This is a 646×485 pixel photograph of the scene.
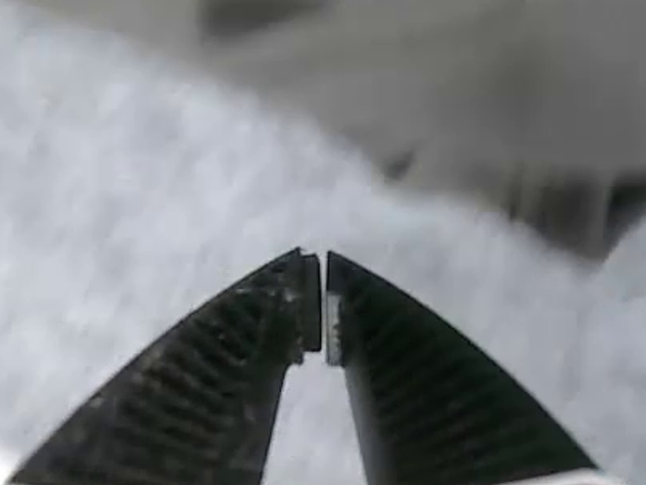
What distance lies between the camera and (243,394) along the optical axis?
0.10 m

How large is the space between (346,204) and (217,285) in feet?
0.15

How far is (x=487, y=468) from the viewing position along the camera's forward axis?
3.39 inches

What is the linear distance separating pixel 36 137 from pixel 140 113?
28 millimetres

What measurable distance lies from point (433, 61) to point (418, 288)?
0.06 meters

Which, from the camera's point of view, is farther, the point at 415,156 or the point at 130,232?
the point at 130,232

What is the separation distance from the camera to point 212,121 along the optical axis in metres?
0.15

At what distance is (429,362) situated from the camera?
10.5cm

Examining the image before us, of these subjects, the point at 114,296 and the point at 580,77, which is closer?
the point at 580,77

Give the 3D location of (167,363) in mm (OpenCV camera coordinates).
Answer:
(-21, 17, 104)

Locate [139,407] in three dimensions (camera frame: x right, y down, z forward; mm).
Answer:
(-23, 21, 96)

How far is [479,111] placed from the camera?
5.34 inches

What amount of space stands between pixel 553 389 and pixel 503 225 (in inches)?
2.17

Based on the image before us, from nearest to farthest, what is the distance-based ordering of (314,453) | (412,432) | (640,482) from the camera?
(412,432) → (640,482) → (314,453)

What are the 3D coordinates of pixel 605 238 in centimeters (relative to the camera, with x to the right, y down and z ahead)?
(5.9, -0.1, 14.9)

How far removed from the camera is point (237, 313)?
0.12m

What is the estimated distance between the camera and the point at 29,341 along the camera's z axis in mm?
215

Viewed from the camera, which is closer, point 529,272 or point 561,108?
point 561,108

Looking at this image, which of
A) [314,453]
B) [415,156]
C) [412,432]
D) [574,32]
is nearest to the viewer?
[412,432]

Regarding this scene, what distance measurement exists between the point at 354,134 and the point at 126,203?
0.195 ft

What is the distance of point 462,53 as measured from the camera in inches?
5.05

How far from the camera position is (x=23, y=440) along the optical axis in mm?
253

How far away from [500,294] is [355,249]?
3.5cm
